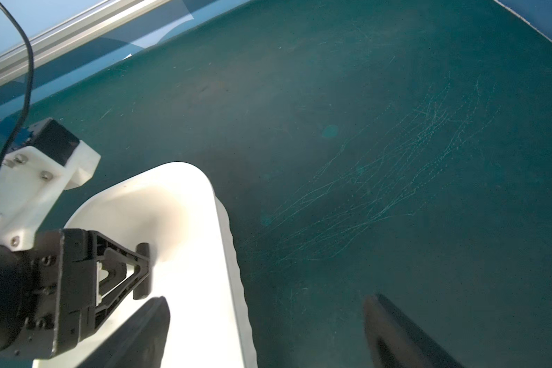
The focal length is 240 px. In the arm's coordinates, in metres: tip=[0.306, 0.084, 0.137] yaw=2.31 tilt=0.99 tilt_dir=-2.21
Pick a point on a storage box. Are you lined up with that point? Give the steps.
Storage box: pixel (187, 199)
Going straight down, the gripper lands at: (301, 318)
Error right in the image ≈ -0.114 m
Error up in the image ≈ 0.107 m
Image right, in the arm's axes = (cos(yaw), sin(yaw)) = (cos(2.31), sin(2.31)) = (-0.674, 0.739)
Image up, in the arm's axes = (-sin(yaw), cos(yaw)) = (-0.739, -0.674)
Move = error right × image right + error up × image up = -0.114 × (-0.674, 0.739) + 0.107 × (-0.739, -0.674) = (-0.002, -0.156) m
Goal = tip + move = (0.306, 0.084) + (-0.002, -0.156) = (0.304, -0.072) m
Length of the move = √((-0.002)² + (-0.156)²) = 0.156 m
Lined up (within 0.02 m)? 0.156 ≥ 0.02, so no
